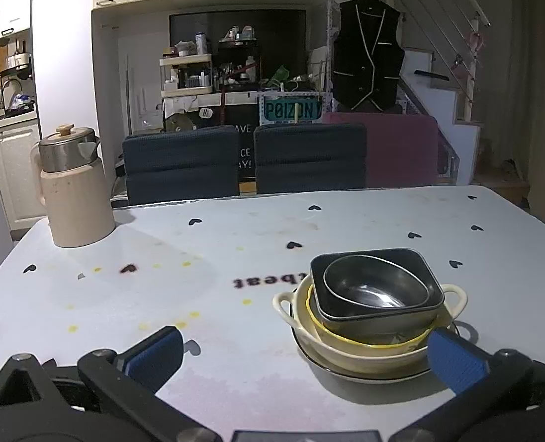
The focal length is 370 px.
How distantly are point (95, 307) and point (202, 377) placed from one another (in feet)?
0.697

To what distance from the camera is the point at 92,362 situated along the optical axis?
0.085 meters

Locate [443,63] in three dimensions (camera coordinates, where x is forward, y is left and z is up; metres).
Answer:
(2.046, -1.057, 1.025)

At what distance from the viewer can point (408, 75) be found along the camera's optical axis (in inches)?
80.88

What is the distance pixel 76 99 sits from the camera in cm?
194.5

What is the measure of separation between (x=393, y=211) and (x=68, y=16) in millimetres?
2159

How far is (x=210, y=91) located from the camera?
2.112 metres

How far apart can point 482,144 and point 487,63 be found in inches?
26.10

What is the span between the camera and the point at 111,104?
2.197m

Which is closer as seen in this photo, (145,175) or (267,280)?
(267,280)

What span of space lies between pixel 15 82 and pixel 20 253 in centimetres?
210.8

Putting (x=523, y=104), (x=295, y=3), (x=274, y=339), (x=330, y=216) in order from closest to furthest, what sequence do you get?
(x=274, y=339) < (x=330, y=216) < (x=295, y=3) < (x=523, y=104)

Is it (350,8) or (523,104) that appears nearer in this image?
(350,8)

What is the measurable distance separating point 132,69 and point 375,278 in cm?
244.7

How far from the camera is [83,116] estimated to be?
6.532 feet

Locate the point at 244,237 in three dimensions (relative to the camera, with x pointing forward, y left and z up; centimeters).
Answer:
(65.6, 5.0, -2.8)

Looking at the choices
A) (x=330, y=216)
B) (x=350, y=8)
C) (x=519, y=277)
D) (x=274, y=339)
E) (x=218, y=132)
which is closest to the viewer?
(x=274, y=339)

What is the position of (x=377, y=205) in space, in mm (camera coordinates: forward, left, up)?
(769, -221, 33)

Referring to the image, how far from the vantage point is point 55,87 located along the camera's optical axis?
6.200 feet

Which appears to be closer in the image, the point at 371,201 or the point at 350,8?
the point at 371,201

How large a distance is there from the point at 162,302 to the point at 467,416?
478mm

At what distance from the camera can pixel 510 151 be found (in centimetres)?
258.4

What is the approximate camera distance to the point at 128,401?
69 millimetres
